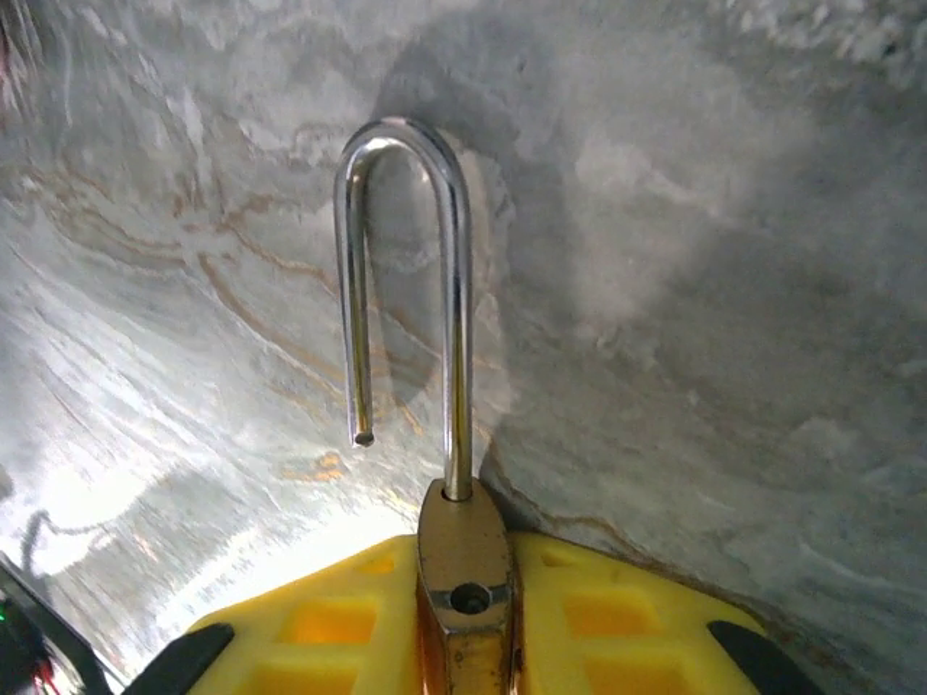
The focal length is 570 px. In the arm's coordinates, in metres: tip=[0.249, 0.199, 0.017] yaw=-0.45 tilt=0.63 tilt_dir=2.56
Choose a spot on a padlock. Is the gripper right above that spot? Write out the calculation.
Padlock: at (464, 558)
Spot straight below the gripper: (482, 551)
Error right in the picture ≈ 0.007 m (as if seen from straight overhead; perspective puts the point's pixel left of the landing spot)
Error up in the picture ≈ 0.013 m
Picture right, in the arm's axes = (cos(yaw), sin(yaw)) = (cos(-0.45), sin(-0.45)) = (0.900, -0.435)
Picture up, in the arm's axes = (-sin(yaw), cos(yaw)) = (0.435, 0.900)
Move = error right × picture right + error up × picture up = 0.007 × (0.900, -0.435) + 0.013 × (0.435, 0.900) = (0.012, 0.009) m
New position = tip + move = (0.249, 0.199) + (0.012, 0.009) = (0.261, 0.208) m
Distance to move = √(0.012² + 0.009²) = 0.015 m
Lined up (within 0.02 m)? 0.015 < 0.02, so yes
